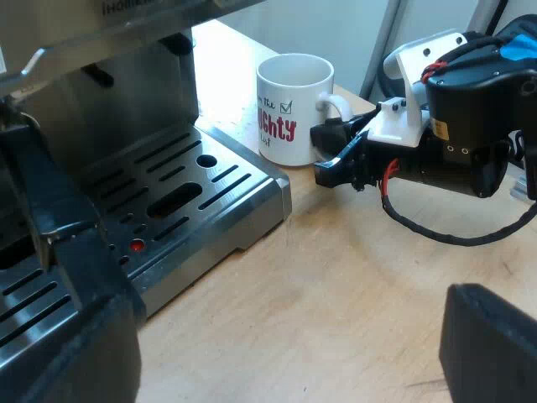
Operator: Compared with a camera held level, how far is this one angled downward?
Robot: Approx. 43 degrees
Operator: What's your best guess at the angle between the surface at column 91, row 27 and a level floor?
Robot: Approx. 89 degrees
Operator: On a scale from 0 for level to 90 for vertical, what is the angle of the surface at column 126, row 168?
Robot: Approx. 3 degrees
